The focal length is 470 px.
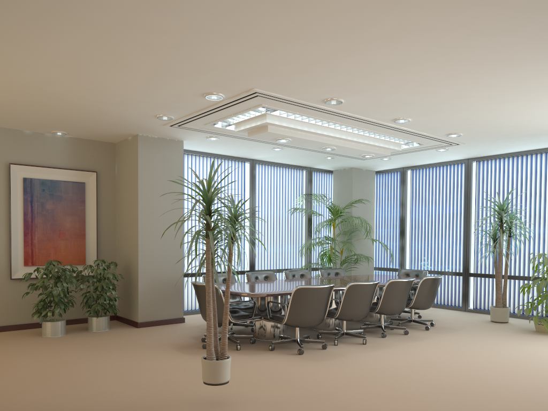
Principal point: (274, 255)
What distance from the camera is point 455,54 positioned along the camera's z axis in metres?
4.15

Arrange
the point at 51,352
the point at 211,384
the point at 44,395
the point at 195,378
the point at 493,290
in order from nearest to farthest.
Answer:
the point at 211,384, the point at 44,395, the point at 195,378, the point at 51,352, the point at 493,290

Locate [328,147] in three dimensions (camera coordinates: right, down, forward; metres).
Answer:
(0.84, -1.68, 7.32)

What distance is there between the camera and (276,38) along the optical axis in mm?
3839

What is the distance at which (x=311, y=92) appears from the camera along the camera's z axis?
523 centimetres

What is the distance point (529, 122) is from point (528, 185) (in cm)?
245

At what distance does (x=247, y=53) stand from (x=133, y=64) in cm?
112

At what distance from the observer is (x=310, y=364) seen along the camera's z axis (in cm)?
532

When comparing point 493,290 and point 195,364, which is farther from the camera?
point 493,290

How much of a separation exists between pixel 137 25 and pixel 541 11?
2.97 meters

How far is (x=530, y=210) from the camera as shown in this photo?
8600mm

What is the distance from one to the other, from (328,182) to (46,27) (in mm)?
8080

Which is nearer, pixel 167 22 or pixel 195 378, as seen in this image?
pixel 167 22

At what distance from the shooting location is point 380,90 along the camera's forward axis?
16.9 feet

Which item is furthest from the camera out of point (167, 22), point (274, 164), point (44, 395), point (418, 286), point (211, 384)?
point (274, 164)

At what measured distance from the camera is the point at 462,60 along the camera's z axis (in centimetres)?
427

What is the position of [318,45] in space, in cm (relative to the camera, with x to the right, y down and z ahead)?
(38, -177, 398)

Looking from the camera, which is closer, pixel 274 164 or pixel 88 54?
pixel 88 54

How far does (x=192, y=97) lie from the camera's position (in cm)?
546

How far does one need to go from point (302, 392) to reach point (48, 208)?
524cm

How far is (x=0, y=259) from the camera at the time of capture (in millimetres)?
7021

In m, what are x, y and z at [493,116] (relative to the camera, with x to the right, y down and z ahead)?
(2.88, -1.82, 6.18)

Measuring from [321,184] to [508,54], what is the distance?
275 inches
